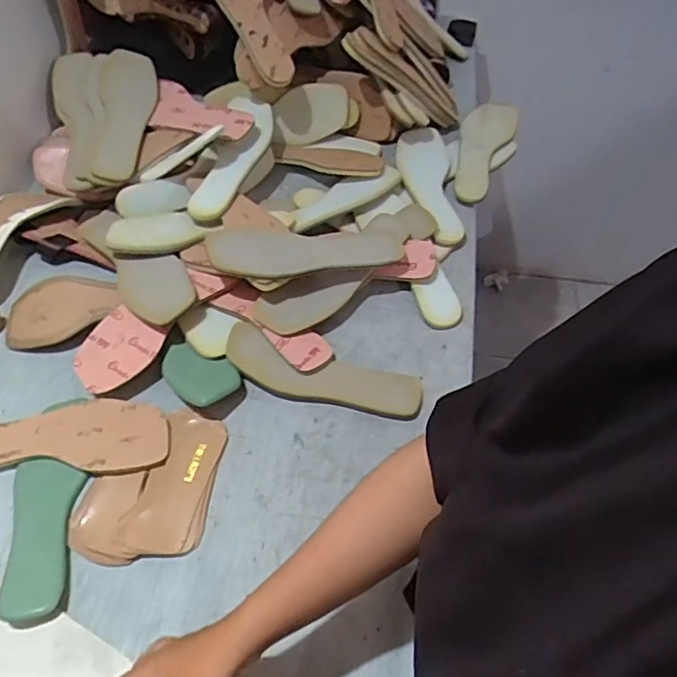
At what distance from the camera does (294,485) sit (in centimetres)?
64.7

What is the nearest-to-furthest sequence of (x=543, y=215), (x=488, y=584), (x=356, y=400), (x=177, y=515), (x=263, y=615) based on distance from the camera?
(x=488, y=584), (x=263, y=615), (x=177, y=515), (x=356, y=400), (x=543, y=215)

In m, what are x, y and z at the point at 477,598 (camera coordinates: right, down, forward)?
(0.068, 0.126, 0.285)

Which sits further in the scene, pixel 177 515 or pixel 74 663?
pixel 177 515

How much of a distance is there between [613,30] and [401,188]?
0.37 m

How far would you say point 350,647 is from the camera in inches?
21.62

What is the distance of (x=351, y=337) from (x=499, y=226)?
0.83 meters

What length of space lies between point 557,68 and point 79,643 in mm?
970

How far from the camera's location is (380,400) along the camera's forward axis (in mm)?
688

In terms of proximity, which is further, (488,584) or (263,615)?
(263,615)

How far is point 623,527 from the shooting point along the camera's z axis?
23.5 cm

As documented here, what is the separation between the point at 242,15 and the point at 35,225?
40.7 cm

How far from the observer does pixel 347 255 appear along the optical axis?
721mm

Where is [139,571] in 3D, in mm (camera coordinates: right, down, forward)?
(-204, 238, 599)

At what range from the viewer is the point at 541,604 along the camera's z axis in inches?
10.08

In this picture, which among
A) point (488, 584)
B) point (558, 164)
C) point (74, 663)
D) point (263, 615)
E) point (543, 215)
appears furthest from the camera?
point (543, 215)

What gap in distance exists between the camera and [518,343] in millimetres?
1518

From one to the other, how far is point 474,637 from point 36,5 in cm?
97.0

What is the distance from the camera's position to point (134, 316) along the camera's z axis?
709mm

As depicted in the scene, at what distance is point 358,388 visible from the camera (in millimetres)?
693

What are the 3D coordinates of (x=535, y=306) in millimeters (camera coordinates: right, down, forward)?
(539, -87, 1605)

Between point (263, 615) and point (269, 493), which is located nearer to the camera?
point (263, 615)

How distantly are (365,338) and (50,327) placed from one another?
0.40 m
